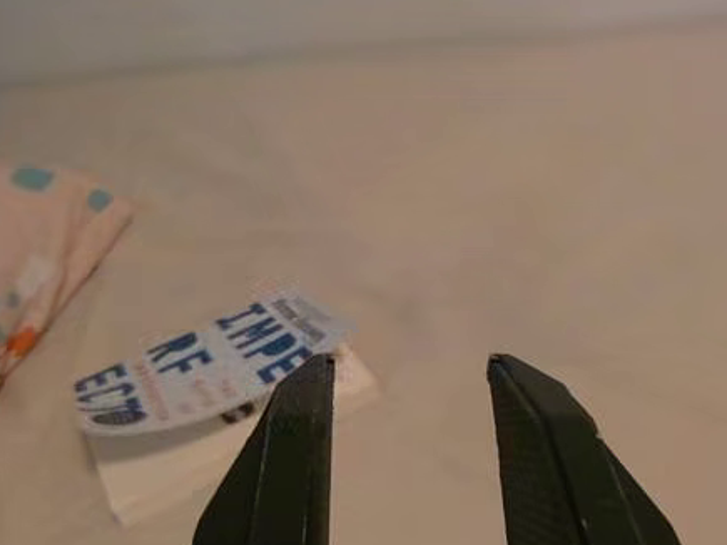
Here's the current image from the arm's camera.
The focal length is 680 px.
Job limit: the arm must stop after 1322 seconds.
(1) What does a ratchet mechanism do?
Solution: It allows motion in one direction while blocking it in the other.
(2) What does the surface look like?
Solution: It is a broad, plain beige surface that looks like a sheet.
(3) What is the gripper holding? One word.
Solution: Nothing
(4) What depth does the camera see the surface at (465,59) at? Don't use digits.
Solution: Eight hundred seventy-three millimetres.
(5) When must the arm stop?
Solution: The arm must stop after 1322 seconds.
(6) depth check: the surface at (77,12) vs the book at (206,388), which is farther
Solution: The surface at (77,12).
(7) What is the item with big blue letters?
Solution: It is a paperback book with a curled-up cover.
